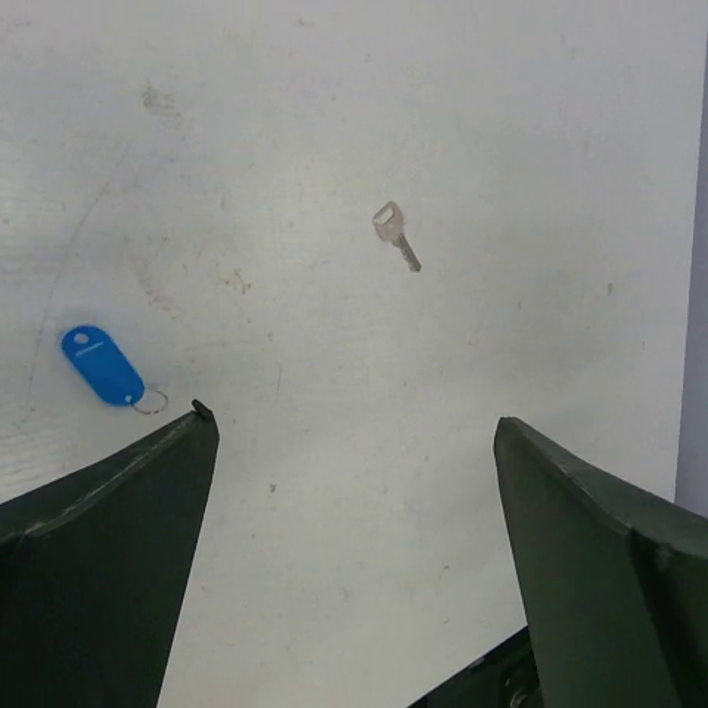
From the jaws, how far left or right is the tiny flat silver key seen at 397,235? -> Right 1.9 centimetres
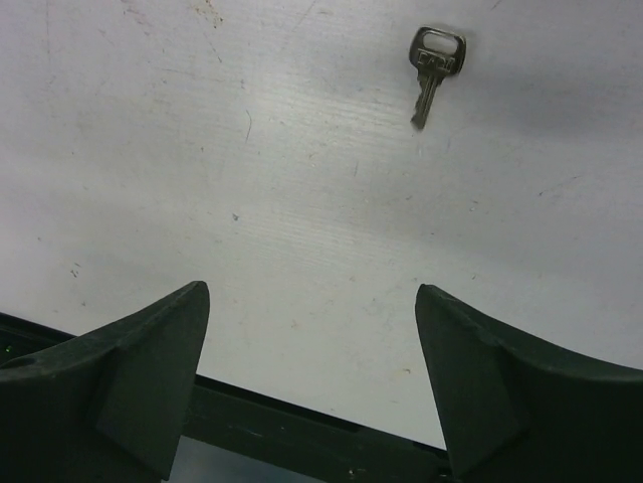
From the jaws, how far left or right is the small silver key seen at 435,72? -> Right 5.9 centimetres
